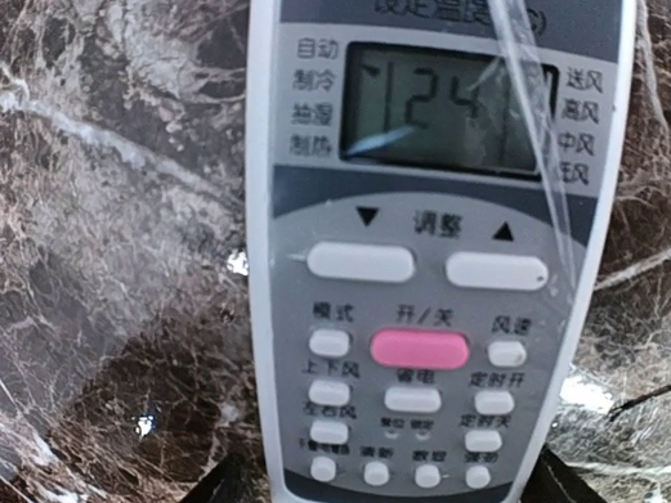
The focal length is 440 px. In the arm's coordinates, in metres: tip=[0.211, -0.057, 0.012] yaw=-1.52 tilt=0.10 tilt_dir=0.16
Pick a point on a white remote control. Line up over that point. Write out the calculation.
White remote control: pixel (416, 332)
Where the gripper would land: (388, 474)
Gap right in the image ≈ 0.004 m
Gap up in the image ≈ 0.047 m
Image right, in the arm's axes = (cos(yaw), sin(yaw)) = (cos(-1.52), sin(-1.52)) = (0.051, -0.999)
Image up, in the arm's axes = (-sin(yaw), cos(yaw)) = (0.999, 0.051)
Move = gap right × image right + gap up × image up = 0.004 × (0.051, -0.999) + 0.047 × (0.999, 0.051) = (0.047, -0.002) m
Goal = tip + move = (0.211, -0.057) + (0.047, -0.002) = (0.258, -0.059) m
Length of the move = √(0.047² + (-0.002)²) = 0.047 m
Lined up already (within 0.02 m)? 0.047 ≥ 0.02, so no
